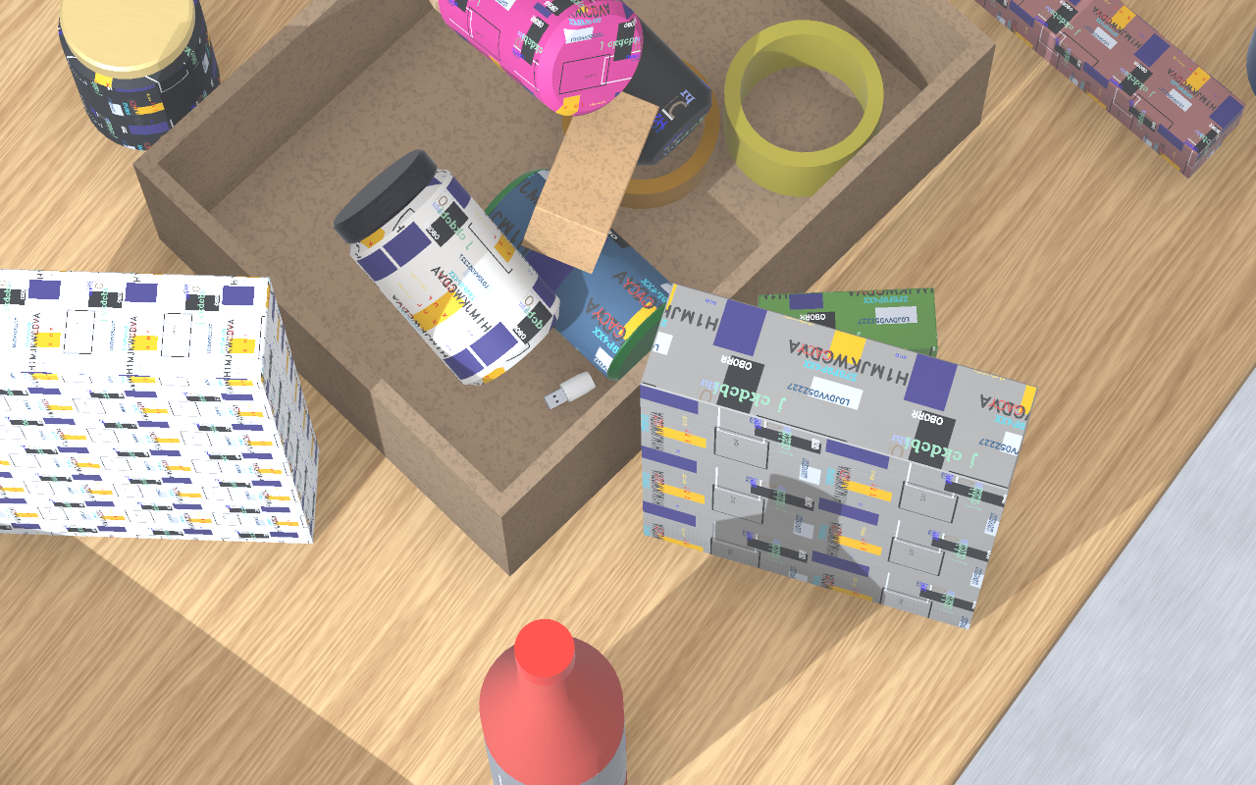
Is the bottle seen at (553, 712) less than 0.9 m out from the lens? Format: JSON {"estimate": false}
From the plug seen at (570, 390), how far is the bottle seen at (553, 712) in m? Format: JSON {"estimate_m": 0.33}
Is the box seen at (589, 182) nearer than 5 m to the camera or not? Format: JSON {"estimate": true}
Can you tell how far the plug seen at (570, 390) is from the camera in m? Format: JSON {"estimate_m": 2.23}
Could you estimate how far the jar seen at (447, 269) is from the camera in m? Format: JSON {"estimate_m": 2.14}
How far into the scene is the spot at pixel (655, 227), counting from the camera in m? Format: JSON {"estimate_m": 2.27}
